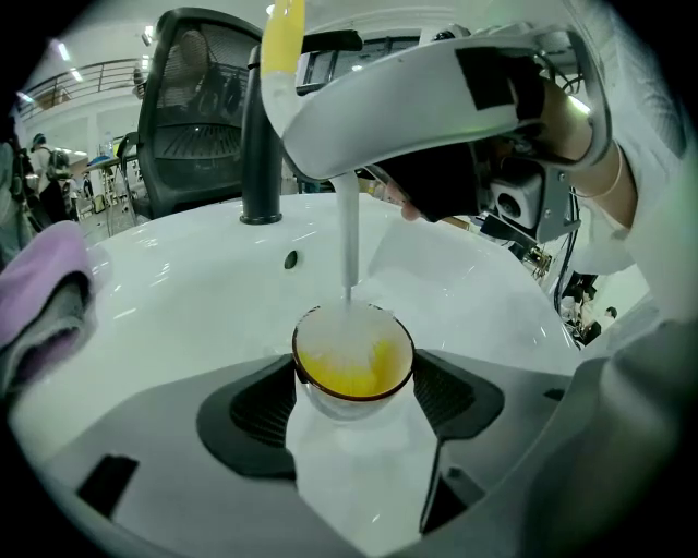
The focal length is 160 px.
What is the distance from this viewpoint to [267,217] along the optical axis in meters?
0.156

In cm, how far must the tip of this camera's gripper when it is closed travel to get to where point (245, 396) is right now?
8.1

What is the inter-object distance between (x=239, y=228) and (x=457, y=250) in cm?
32.1

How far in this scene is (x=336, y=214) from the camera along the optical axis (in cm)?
23.0

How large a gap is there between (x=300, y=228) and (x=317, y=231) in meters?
0.019

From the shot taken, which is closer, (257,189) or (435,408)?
(435,408)

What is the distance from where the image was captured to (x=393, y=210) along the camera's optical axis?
34.3 centimetres

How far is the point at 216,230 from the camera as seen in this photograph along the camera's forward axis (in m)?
0.127

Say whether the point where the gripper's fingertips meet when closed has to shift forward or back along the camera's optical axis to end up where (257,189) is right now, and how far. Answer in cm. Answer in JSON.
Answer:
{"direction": "forward", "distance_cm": 2.6}

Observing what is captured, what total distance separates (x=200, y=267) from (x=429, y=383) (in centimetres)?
15.8

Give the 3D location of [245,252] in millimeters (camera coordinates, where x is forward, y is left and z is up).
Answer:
(121, 85, 18)

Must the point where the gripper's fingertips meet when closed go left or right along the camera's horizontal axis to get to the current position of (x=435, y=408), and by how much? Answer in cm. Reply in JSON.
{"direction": "right", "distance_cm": 3.1}

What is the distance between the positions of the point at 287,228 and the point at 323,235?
39 millimetres

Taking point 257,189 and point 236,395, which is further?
point 257,189

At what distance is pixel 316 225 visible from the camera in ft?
0.609

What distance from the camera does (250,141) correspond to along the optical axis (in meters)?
0.109

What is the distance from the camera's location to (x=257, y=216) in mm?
150

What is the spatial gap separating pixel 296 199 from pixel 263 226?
0.344 ft

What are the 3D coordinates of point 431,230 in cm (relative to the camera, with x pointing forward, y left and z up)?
(29.4, -15.6, 8.5)

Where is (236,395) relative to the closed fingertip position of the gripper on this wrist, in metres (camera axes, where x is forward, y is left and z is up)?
(-0.069, 0.046, 0.013)

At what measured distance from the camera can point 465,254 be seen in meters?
0.253

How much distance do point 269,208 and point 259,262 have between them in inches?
2.62

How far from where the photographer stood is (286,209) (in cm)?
19.8

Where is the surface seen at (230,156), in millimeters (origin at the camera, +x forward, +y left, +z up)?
(461, 454, 449)
